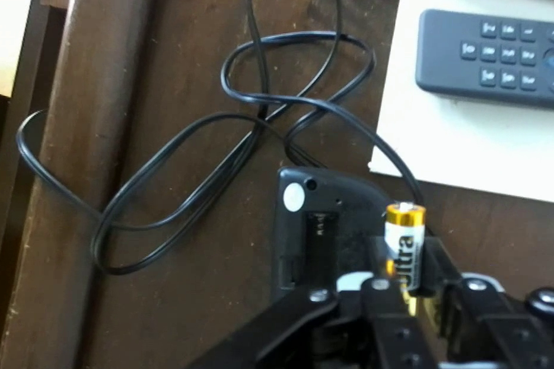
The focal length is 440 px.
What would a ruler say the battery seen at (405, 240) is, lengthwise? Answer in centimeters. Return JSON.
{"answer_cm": 2.8}
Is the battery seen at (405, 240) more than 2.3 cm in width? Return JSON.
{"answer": false}
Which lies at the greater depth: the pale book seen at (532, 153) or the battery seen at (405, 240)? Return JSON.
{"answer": "pale book"}
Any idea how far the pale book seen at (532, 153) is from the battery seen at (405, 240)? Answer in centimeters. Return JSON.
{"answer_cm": 12.5}
